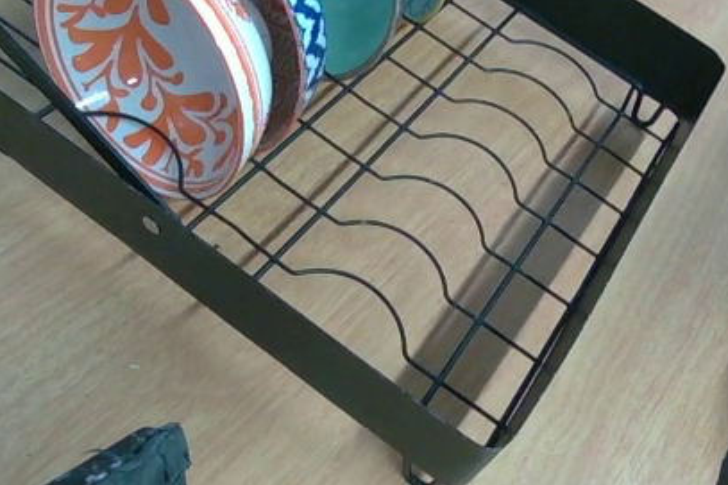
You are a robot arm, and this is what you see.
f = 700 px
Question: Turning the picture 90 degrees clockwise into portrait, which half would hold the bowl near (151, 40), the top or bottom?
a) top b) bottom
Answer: a) top

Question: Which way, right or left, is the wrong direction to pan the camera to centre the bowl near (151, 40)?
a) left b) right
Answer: b) right

